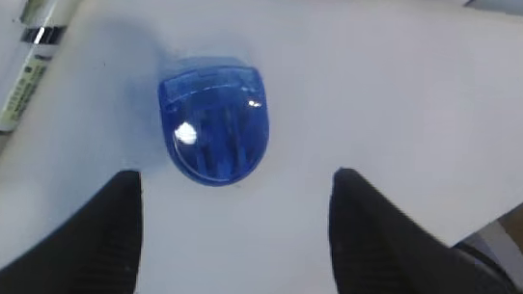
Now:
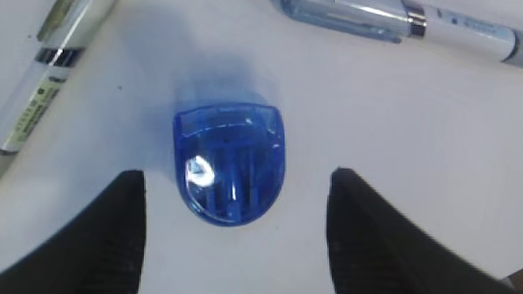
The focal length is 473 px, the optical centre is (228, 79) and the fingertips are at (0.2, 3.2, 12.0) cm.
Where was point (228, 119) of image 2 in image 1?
[210, 82]
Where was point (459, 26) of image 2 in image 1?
out of view
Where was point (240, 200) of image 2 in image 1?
[229, 159]
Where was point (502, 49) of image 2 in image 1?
out of view
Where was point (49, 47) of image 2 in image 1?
[33, 27]
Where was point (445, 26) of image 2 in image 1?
out of view
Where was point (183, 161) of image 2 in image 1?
[171, 126]
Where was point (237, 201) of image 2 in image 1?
[226, 161]
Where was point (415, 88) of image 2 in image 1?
[386, 39]
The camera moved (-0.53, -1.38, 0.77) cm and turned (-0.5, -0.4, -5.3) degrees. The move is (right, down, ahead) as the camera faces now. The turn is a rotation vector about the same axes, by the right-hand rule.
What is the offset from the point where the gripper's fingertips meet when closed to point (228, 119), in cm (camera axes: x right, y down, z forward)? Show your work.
In image 1: (210, 82)
Lens distortion: small
With the camera's turn undone = (210, 82) rotated by (0.5, 0.4, 5.3) degrees = (213, 76)
Parallax in y = 76 - 119 = -43 px
Pixels from centre = 76 - 79 = -3 px
Depth = (focal length · move down - pixels from centre · move ahead) / parallax = (473 · (-1.38) - (-3) · 0.77) / (-43) = (-652.74 - (-2.31)) / (-43) = -650.43 / (-43) = 15.1 cm
Right of the camera = (x - centre x) · depth / focal length = (228 - 228) · 15.1 / 473 = 0.0 cm
Down from the camera = (y - centre y) · depth / focal length = (119 - 79) · 15.1 / 473 = 1.3 cm
From the fingertips = (right, down, depth) - fingertips = (0.0, 1.3, 15.1) - (0.2, 3.2, 12.0) = (-0.2, -1.9, 3.1) cm
Between the fingers? no
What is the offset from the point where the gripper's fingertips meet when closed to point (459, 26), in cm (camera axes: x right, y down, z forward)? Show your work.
In image 1: out of view, so can't triangulate
Depth by eye ≈ 15.6 cm
Right of the camera = (x - centre x) · depth / focal length = (459 - 228) · 15.6 / 473 = 7.6 cm
Down from the camera = (y - centre y) · depth / focal length = (26 - 79) · 15.6 / 473 = -1.7 cm
From the fingertips = (right, down, depth) - fingertips = (7.6, -1.7, 15.6) - (0.2, 3.2, 12.0) = (7.4, -4.9, 3.6) cm
Between the fingers? no
